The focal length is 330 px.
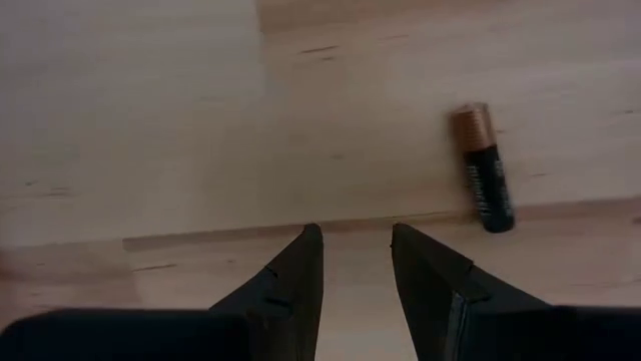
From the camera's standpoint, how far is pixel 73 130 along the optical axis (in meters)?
0.108

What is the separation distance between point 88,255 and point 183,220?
0.040m

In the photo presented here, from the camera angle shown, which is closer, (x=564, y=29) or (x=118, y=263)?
(x=564, y=29)

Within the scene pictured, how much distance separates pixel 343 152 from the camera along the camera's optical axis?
0.363 feet

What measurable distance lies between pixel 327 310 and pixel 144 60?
0.358 feet

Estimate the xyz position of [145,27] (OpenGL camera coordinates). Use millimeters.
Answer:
(-55, 49, -100)

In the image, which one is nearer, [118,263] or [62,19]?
[62,19]

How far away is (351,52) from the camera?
10.2 centimetres

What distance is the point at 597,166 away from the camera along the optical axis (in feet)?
0.366

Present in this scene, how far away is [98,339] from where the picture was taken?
37mm

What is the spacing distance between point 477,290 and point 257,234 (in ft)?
0.254

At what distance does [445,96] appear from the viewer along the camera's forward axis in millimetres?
106

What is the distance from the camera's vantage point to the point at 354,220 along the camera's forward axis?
11.7cm

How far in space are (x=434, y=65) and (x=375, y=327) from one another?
10.0 centimetres

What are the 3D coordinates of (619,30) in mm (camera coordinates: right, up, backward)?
(93, 48, -100)

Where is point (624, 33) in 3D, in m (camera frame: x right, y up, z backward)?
(0.094, 0.047, -0.101)

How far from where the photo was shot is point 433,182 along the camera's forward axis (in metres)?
0.113

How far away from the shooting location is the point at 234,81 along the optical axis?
0.104 metres

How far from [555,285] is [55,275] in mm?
192
